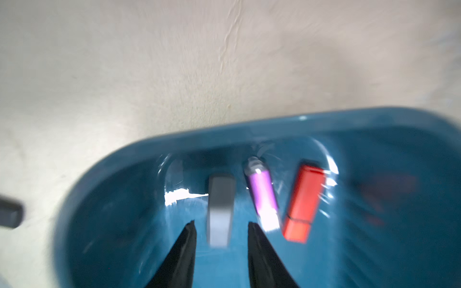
- Not the length, the width: how wide is the small grey flash drive at (221, 185)?
- 1.7 cm
- Not the length, the width: how wide is the purple drive at (257, 171)?
- 1.5 cm
- Not the length, the width: how wide is the red drive at (305, 202)?
- 1.9 cm
- Quick question, how long is the small grey flash drive at (221, 185)?
- 4.9 cm
- Give me the depth of the purple drive at (257, 171).
- 10.8 cm
- How long is the red drive at (305, 202) in reality?
- 5.5 cm
- What is the true length of the purple drive at (257, 171), not its size in pixels?
- 5.5 cm
- If I'm looking through this camera, how far away is the small grey flash drive at (221, 185)?
- 10.7 cm
